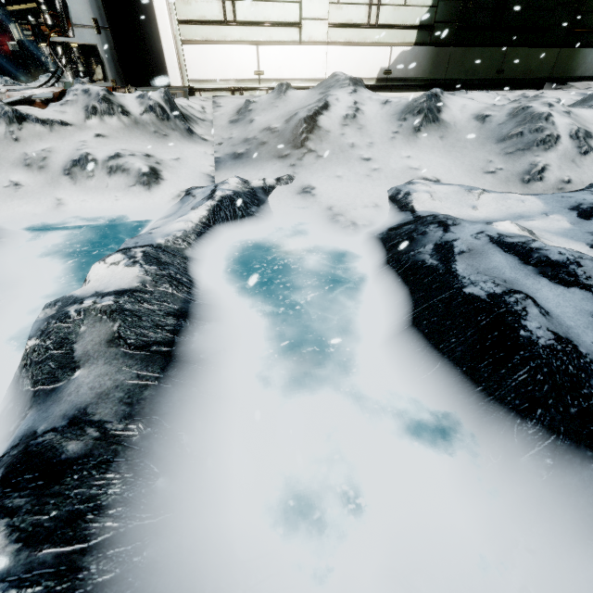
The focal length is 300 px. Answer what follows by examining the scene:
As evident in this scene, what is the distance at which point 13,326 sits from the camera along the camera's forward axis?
2.31m

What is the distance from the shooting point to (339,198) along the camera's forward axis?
13.1 ft

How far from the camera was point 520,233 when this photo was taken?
2547 mm

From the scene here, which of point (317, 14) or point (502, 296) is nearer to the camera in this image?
point (502, 296)

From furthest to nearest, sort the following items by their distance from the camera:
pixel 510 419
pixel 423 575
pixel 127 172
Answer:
pixel 127 172, pixel 510 419, pixel 423 575

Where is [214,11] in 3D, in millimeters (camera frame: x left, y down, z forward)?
(1909, -6633, 6902)

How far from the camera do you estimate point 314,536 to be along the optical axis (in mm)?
1376

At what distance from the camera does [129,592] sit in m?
1.06

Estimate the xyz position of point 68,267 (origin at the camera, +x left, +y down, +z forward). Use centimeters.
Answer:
(239, -30, 310)

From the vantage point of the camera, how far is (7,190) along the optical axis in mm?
3926

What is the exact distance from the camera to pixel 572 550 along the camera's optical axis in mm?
1222

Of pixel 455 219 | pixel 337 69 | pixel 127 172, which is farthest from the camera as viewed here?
pixel 337 69

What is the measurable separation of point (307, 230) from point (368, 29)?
758cm

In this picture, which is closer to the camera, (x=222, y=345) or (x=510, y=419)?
(x=510, y=419)

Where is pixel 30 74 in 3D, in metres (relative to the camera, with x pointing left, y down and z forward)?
(12.39, -10.32, 13.79)

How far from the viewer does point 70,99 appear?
4902mm

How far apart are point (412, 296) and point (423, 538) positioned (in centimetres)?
148

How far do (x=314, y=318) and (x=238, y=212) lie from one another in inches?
69.0

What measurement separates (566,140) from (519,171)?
1.06 m

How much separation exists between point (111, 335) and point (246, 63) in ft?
27.8

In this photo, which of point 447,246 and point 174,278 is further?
point 447,246

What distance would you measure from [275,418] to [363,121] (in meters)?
5.42

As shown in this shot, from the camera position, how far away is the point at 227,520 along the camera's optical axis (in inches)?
54.1
